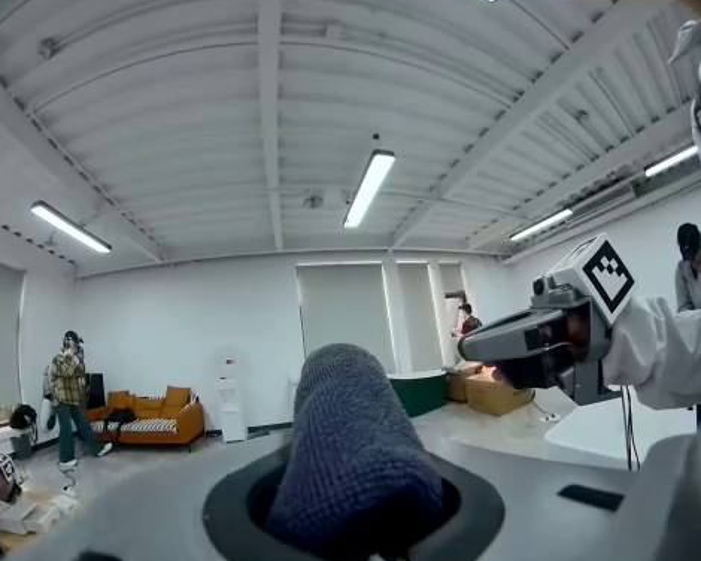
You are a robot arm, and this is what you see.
depth reading for the spot at pixel x=297, y=230: 3.29 m
the spot at pixel x=395, y=255 range from camera: 4.17 m
depth of the spot at pixel x=199, y=299: 3.02 m
